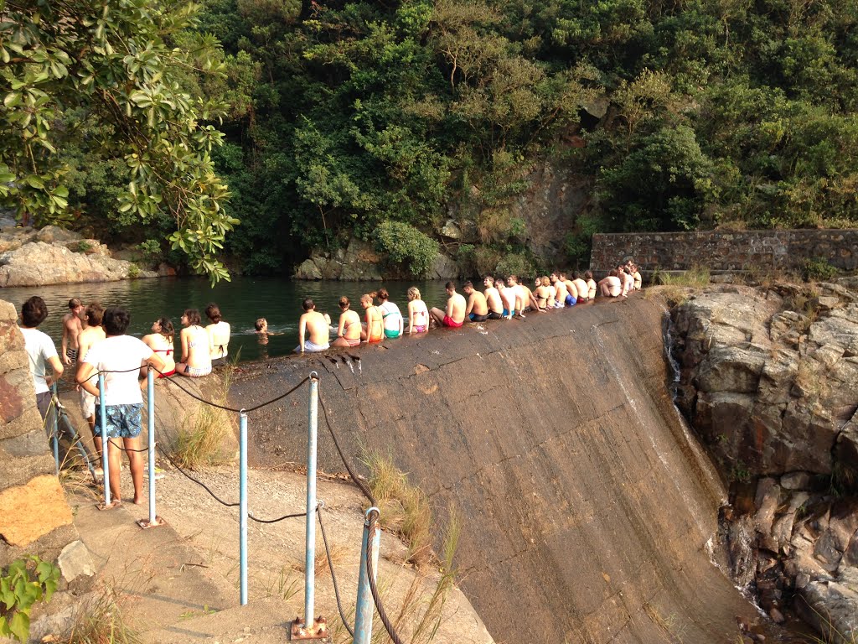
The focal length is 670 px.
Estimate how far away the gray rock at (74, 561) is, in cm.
330.3
